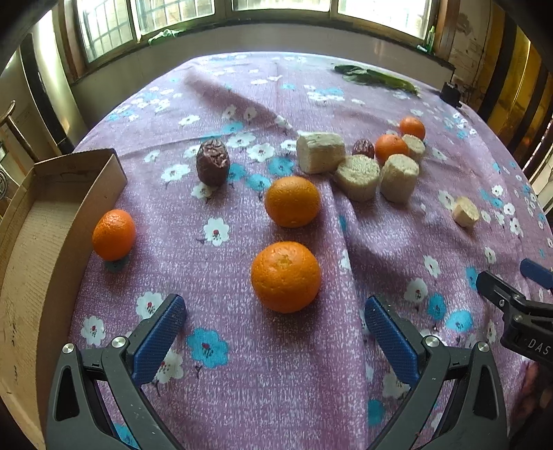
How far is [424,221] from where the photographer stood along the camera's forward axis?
13.9cm

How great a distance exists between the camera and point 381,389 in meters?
0.081

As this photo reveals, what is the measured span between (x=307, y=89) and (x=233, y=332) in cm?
32.1

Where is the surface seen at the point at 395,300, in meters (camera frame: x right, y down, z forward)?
(0.073, 0.041, 0.110)

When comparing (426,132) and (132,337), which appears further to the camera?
(426,132)

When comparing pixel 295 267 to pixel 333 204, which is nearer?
pixel 295 267

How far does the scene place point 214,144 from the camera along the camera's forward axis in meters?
0.153

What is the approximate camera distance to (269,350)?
9.8 centimetres

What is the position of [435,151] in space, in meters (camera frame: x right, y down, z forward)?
(0.197, -0.100, 0.193)

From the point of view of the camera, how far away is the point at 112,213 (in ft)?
0.370

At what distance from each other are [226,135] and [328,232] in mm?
147

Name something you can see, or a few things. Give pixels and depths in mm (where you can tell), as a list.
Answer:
- orange (285, 276): 91 mm
- open cardboard box (41, 222)
- dark red date (213, 162): 140 mm

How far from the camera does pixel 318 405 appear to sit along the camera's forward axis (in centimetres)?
7.9

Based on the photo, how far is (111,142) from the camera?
20.9 centimetres

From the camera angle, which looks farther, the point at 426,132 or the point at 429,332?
the point at 426,132

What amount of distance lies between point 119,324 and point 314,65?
0.529 m

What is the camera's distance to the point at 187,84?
0.950 ft

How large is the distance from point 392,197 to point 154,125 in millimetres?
287
